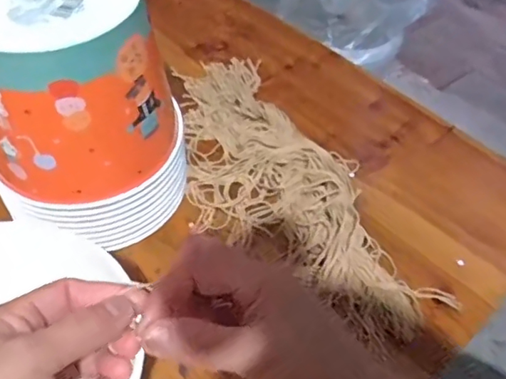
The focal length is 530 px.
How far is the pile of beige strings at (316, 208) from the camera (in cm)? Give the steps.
Edges: (172, 74), (421, 313)
True span: about 32.7 cm
Span in pixels = sqrt((421 - 172)^2 + (313 - 74)^2) = 345 px
Distance = focal length * true span / span in pixels = 530 * 32.7 / 345 = 50.2 cm
